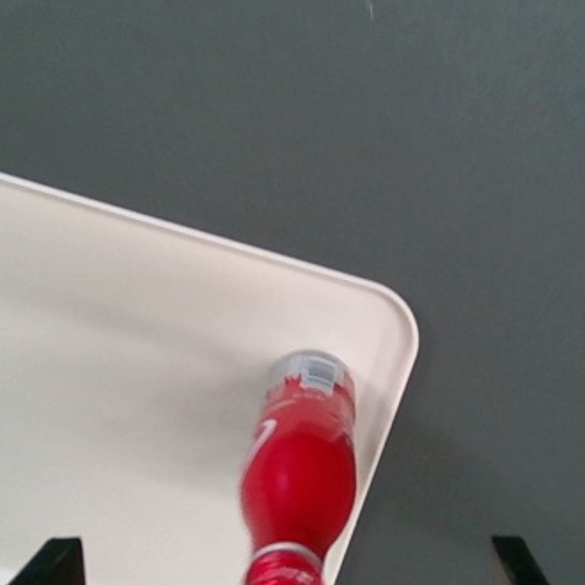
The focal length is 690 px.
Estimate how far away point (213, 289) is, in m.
0.39
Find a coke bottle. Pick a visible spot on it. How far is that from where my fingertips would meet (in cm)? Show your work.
Where the fingertips would meet: pixel (278, 549), depth ≈ 15.5 cm
Coke bottle: pixel (298, 481), depth ≈ 26.2 cm
Ahead = object depth − fingertip depth = 26.2 − 15.5 = 10.7 cm
Right of the fingertips ≈ 0.1 cm
Down from the fingertips ≈ 1.0 cm
Total distance = √(ahead² + right² + down²) = √(10.7² + 0.1² + 1.0²) = 10.7 cm
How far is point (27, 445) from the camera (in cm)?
41.5
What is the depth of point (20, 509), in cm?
42.7
